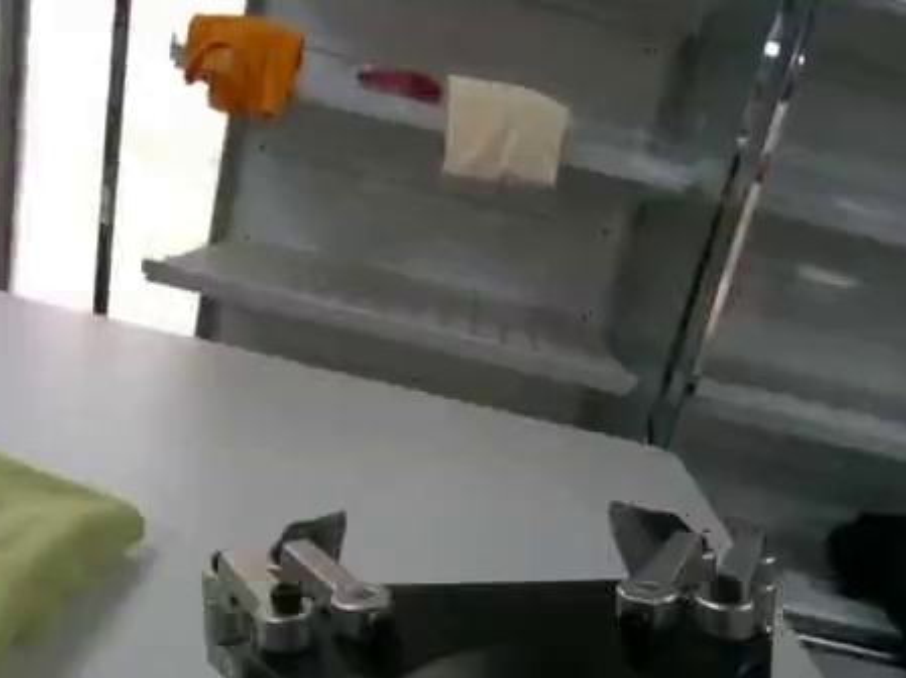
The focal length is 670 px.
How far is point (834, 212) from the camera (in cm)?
113.1
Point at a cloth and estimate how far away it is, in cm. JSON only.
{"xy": [243, 49], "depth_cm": 106.9}
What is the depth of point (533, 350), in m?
1.22
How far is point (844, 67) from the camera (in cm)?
130.9
